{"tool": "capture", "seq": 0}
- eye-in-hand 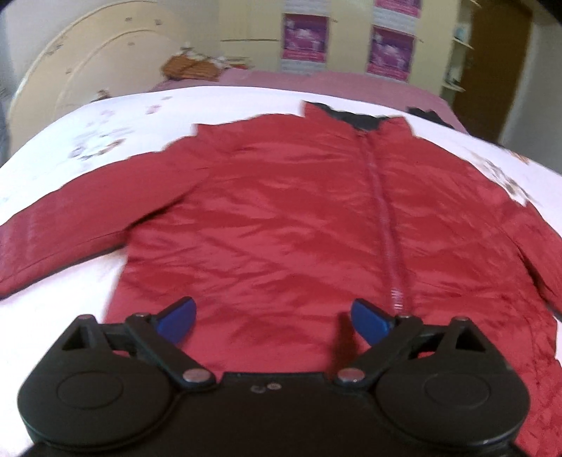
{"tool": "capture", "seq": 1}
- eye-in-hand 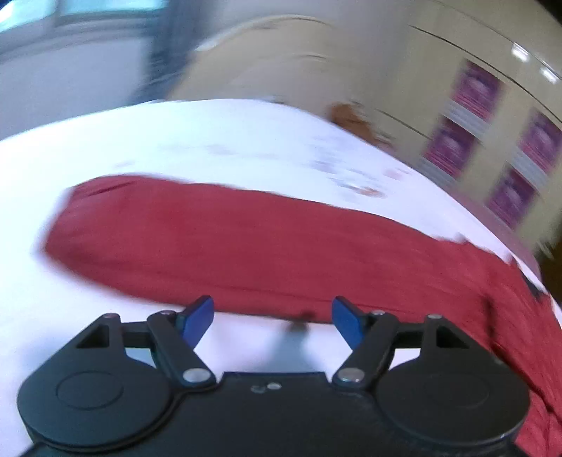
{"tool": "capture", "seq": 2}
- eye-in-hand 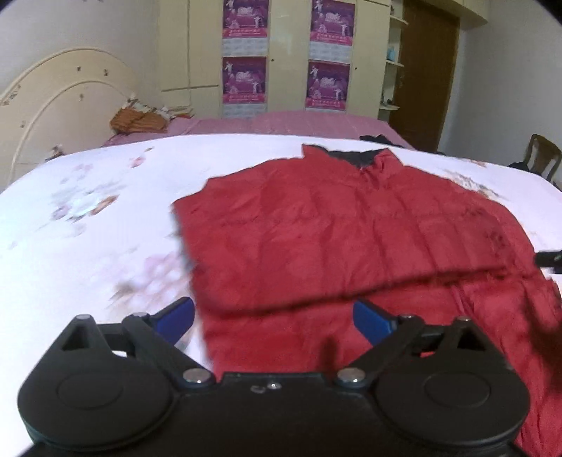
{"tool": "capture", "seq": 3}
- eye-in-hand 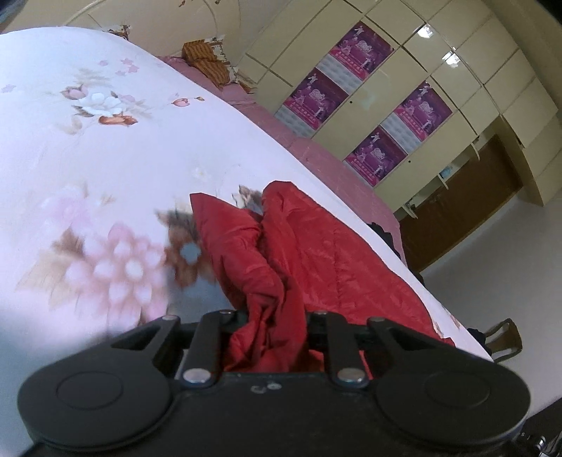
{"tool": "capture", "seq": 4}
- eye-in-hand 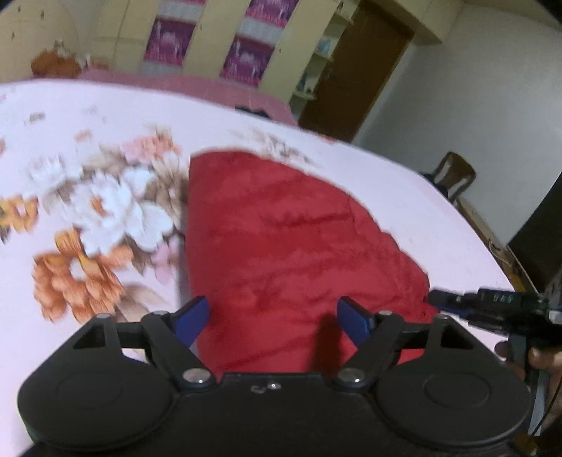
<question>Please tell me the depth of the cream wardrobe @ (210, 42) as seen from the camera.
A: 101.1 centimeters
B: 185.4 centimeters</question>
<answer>B</answer>
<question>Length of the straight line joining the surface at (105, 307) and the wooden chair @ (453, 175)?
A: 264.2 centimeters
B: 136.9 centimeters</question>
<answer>A</answer>
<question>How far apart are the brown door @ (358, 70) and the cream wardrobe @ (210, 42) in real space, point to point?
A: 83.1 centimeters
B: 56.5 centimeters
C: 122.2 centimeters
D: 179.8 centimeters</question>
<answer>D</answer>
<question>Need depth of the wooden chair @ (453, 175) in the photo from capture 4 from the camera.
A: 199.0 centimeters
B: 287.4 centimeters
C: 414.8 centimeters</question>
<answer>A</answer>
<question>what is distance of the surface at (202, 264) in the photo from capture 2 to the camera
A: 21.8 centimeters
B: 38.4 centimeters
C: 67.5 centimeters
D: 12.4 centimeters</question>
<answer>A</answer>
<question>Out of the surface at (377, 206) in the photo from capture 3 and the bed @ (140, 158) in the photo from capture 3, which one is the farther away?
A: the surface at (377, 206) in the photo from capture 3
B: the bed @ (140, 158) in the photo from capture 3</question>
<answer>A</answer>
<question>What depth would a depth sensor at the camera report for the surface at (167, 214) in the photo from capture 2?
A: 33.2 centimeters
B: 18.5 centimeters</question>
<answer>A</answer>
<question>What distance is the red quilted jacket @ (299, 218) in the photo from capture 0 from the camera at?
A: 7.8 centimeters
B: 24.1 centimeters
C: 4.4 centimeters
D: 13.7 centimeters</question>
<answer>B</answer>
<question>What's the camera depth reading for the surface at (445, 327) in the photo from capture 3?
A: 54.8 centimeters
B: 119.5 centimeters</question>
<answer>A</answer>
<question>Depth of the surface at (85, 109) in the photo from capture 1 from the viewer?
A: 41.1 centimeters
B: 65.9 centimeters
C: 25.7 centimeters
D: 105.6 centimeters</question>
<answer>B</answer>
